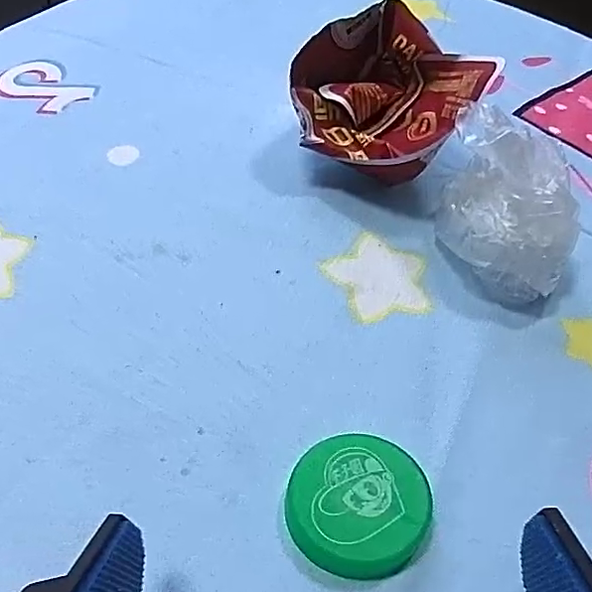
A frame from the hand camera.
In this photo, of the light blue cartoon cloth and the crumpled red snack bag, the one closer to the camera is the light blue cartoon cloth.
In reality, the green lid is 3.7 cm wide.
The green lid has a depth from the camera of 14.4 cm.
